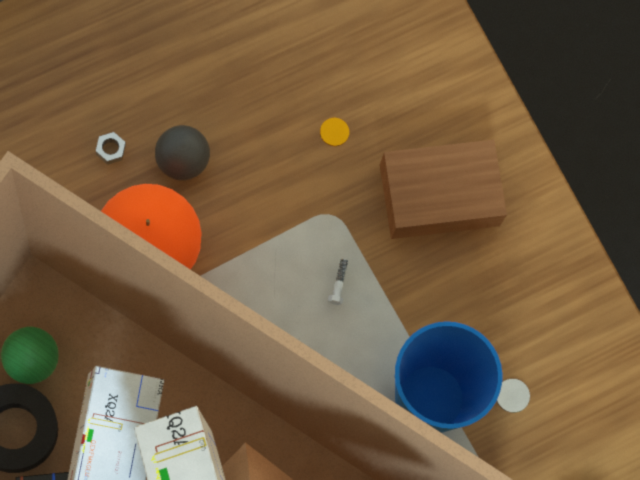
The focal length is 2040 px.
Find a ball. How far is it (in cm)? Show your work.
Location: (29, 355)
Edge pixels: (30, 327), (30, 383)
Size in pixels = 383 - 327 = 56 px
True size ≈ 3.9 cm
Distance = focal length × true size / size in pixels = 2040 × 3.9 / 56 = 142.1 cm
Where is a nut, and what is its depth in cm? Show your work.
Location: (108, 139)
Edge pixels: (106, 134), (114, 162)
Size in pixels = √((114 - 106)² + (162 - 134)²) = 29 px
True size ≈ 2.1 cm
Distance = focal length × true size / size in pixels = 2040 × 2.1 / 29 = 147.7 cm
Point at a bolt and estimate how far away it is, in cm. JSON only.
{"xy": [338, 284], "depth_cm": 146.4}
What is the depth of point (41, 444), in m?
1.40
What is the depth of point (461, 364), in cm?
143.1
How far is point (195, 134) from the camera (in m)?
1.46
